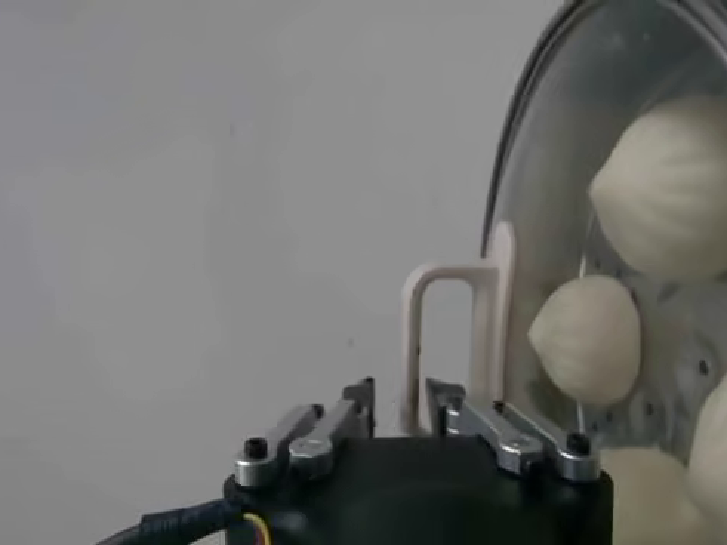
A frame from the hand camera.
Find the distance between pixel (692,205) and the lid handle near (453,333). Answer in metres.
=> Approximately 0.362 metres
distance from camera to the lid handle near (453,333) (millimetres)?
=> Approximately 538 millimetres
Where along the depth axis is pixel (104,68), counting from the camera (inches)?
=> Approximately 20.6 inches
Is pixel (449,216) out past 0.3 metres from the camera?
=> Yep
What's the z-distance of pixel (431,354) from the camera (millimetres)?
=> Approximately 543 millimetres
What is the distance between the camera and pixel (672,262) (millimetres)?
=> Approximately 207 millimetres
